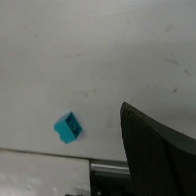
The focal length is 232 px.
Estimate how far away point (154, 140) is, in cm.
9.1
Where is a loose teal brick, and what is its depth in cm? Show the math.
Position in the image: (68, 127)
Endpoints: (61, 117), (75, 140)
Span in the image = √((75 - 61)² + (140 - 117)²) = 27 px
Physical span ≈ 3.6 cm
Distance = focal length · physical span / span in the image = 232 · 3.6 / 27 = 30.9 cm
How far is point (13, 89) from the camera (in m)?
0.362
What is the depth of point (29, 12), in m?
0.319
